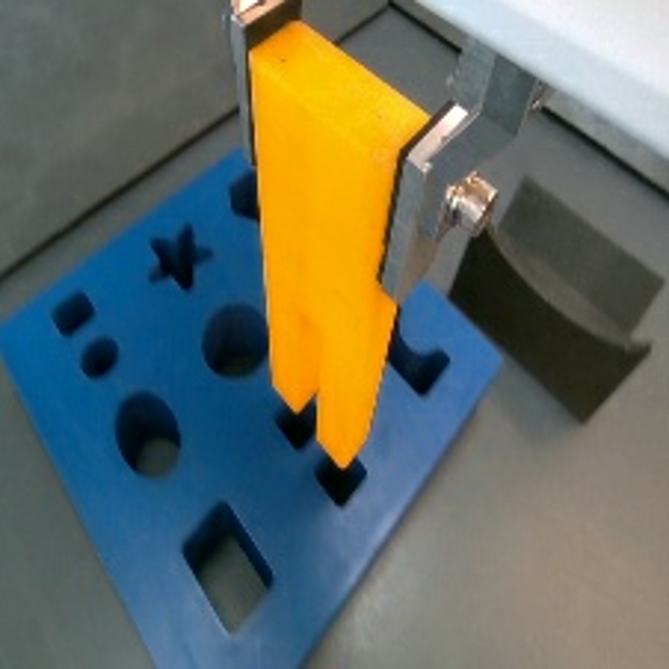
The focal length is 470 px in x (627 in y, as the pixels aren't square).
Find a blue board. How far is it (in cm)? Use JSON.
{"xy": [146, 359], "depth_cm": 27.6}
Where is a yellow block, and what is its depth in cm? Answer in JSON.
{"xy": [330, 137], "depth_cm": 12.3}
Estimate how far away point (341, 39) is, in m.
0.53
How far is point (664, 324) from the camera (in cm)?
36.7
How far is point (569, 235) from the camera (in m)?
0.37
